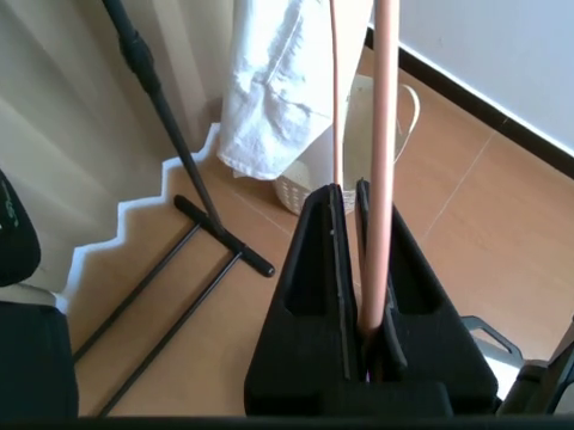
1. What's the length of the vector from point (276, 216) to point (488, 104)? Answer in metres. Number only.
0.89
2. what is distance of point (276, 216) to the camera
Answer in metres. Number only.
1.32
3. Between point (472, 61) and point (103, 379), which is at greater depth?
point (472, 61)
